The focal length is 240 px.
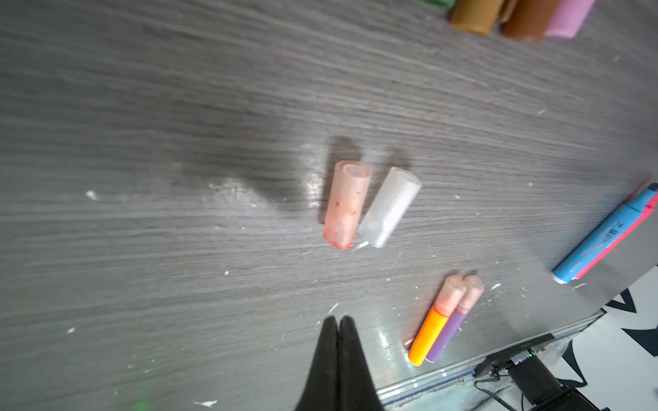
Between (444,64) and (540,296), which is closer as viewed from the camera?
(444,64)

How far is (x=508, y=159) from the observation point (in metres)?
0.13

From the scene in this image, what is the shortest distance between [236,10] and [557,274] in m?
0.37

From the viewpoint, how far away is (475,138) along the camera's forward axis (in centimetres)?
11.5

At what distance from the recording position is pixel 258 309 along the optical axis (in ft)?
0.47

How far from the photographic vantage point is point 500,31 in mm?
87

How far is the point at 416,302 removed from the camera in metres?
0.20

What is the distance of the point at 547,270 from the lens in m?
0.27

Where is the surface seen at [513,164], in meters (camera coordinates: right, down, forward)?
(0.109, -0.023, 0.135)

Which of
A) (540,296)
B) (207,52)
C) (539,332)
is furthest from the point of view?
(539,332)

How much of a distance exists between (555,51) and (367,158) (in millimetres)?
95

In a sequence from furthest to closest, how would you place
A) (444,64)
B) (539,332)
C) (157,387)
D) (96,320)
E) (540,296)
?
(539,332) > (540,296) > (157,387) > (96,320) > (444,64)

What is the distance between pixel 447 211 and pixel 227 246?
0.406 ft

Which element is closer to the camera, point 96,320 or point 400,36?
point 400,36

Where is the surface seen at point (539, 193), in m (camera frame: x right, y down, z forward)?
(0.151, -0.008, 0.164)

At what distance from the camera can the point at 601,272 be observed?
1.138 feet

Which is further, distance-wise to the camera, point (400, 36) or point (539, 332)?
point (539, 332)

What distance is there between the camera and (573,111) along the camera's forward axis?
0.410 feet

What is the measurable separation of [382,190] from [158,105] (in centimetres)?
8.9

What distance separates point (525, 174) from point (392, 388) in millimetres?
326

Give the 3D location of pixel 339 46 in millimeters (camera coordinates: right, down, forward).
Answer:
(4, -48, 75)

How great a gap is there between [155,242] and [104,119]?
0.05m

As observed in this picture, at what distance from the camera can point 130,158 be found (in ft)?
0.25
